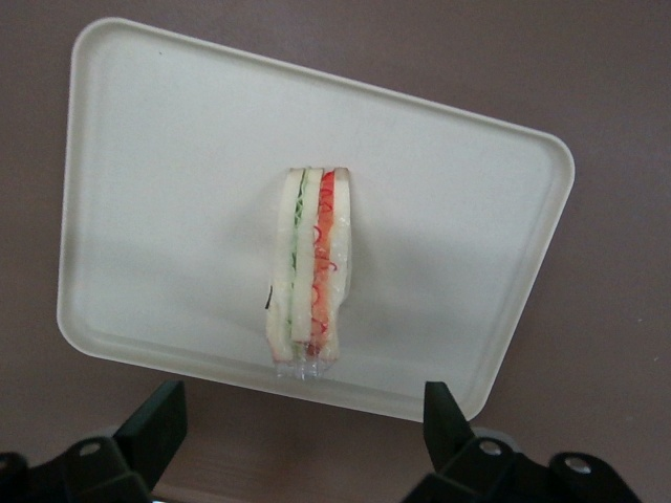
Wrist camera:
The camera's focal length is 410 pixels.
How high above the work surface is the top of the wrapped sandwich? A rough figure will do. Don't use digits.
Ten centimetres.
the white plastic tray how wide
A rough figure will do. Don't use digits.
Twenty-seven centimetres.
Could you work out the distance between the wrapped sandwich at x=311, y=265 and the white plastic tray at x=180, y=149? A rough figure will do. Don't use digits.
Fourteen centimetres.
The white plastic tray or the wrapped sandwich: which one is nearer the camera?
The wrapped sandwich.
